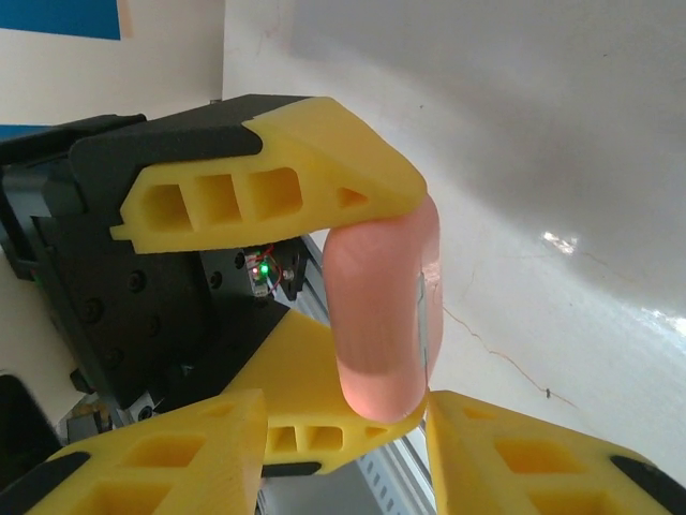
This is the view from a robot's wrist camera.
Need depth of the spot at (x=36, y=359) from the camera. Answer in centimetres. Roughly is fine. 11
Any idea how far the spot at (x=512, y=378) is from the spot at (x=622, y=31) (centimetres)? Roughly is fine. 15
Which is farther out, the spot at (x=17, y=393) or the spot at (x=570, y=431)? spot at (x=17, y=393)
What's the depth to the spot at (x=512, y=378) (centimetres)? Roughly is fine. 20
